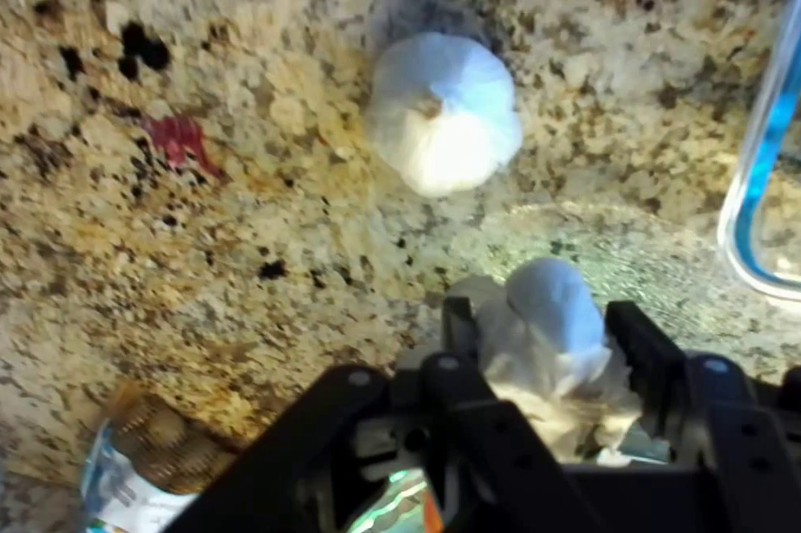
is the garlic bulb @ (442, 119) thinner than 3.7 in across Yes.
